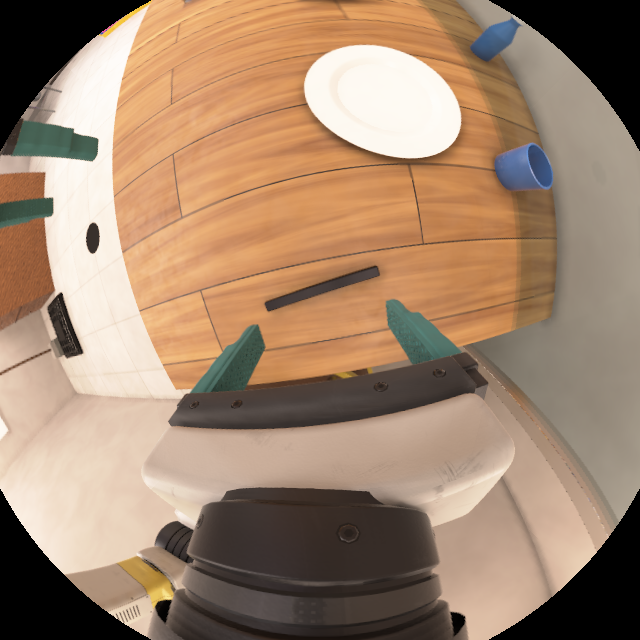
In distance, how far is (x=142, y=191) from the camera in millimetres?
258

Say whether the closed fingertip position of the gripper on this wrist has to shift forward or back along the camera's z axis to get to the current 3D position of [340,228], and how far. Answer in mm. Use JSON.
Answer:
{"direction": "forward", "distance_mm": 108}

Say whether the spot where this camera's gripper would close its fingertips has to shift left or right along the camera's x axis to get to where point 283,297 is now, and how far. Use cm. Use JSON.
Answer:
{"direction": "left", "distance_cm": 5.7}

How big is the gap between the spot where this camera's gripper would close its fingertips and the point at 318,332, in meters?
0.17

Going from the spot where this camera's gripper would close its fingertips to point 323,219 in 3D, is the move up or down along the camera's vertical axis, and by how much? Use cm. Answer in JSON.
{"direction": "up", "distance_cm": 14.8}

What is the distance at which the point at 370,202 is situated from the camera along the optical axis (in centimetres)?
27.8

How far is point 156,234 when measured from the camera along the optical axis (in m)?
0.29

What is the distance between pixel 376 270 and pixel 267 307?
173 millimetres

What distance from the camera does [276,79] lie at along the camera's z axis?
0.633ft

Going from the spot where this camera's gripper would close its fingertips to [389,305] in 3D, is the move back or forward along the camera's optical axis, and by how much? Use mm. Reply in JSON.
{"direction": "back", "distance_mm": 21}

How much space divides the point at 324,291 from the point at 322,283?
0.01 metres

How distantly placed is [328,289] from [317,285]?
0.67 inches

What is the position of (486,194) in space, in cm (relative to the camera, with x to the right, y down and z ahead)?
(28.9, -21.8, 25.5)

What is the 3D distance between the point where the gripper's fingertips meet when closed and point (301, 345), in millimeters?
185

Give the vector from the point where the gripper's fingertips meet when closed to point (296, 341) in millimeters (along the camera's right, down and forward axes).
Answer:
(-42, 31, 175)

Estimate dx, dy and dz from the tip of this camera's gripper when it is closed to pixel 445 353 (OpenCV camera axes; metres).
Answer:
(0.055, 0.011, -0.097)

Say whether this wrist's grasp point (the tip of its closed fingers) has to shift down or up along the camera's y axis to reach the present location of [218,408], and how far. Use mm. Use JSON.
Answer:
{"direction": "down", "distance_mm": 28}

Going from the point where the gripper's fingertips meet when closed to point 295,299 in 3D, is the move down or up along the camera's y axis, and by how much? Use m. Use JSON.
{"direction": "up", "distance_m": 0.035}

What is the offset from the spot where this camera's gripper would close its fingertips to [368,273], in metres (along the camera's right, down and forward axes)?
(0.068, -0.072, 0.120)

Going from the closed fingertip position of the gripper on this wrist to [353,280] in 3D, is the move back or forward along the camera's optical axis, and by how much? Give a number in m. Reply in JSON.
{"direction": "forward", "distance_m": 0.125}
